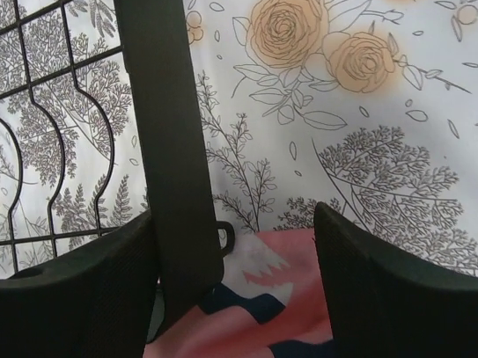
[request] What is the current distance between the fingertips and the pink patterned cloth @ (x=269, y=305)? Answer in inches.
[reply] The pink patterned cloth is 2.0 inches away.
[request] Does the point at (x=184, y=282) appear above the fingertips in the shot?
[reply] No.
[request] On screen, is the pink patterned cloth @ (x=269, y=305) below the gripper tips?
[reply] Yes.
